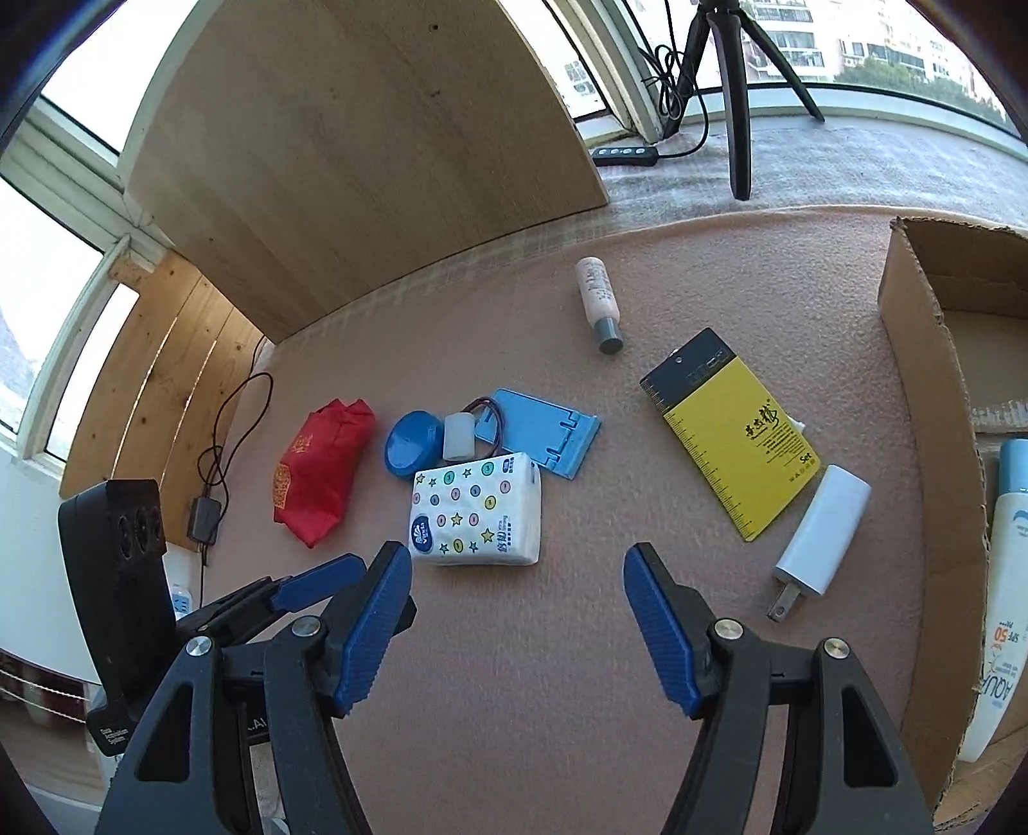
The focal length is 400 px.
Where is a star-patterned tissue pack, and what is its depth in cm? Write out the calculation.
Position in the image: (479, 511)
Opposite edges: (475, 460), (475, 564)
Span in the image = 564 - 460 = 104 px
Real span ≈ 5.5 cm
Depth = focal length * real span / span in the image = 400 * 5.5 / 104 = 21.2 cm
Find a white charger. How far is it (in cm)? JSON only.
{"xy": [823, 534], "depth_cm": 11.1}
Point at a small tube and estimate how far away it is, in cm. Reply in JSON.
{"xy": [599, 302], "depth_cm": 22.4}
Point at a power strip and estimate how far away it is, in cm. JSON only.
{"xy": [627, 156], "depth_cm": 28.6}
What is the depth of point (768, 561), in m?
0.146
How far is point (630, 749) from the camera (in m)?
0.141
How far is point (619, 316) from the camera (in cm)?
23.4
